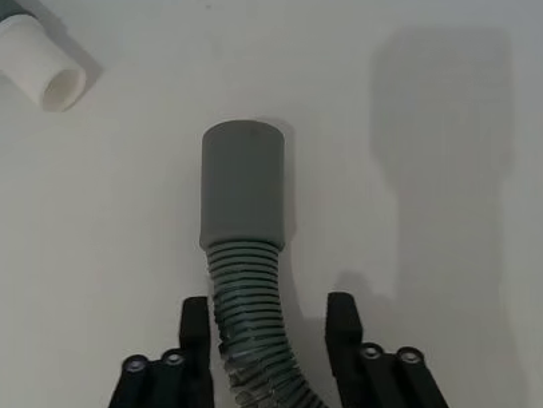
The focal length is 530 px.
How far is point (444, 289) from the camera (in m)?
0.180
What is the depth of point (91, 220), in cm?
20.3
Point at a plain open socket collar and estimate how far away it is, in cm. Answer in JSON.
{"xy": [242, 187], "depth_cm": 17.4}
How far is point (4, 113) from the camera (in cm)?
21.7
